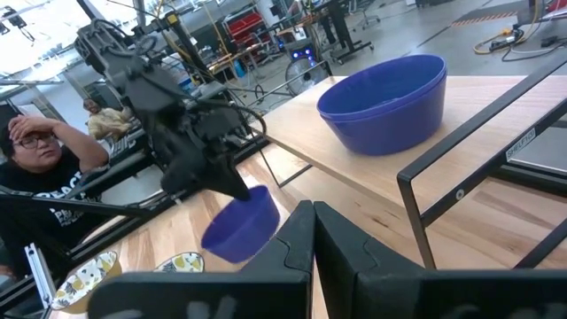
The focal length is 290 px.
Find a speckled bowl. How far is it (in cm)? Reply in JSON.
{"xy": [97, 271], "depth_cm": 56.7}
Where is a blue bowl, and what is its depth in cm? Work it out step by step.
Pixel: (381, 107)
Opposite edges: (333, 130), (445, 85)
Apparent span = sqrt((445 - 333)^2 + (130 - 85)^2) = 121 px
Actual span ≈ 9.8 cm
Distance = focal length * actual span / apparent span = 290 * 9.8 / 121 = 23.5 cm
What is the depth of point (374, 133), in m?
0.240
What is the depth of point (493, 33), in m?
3.303
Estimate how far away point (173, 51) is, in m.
1.615
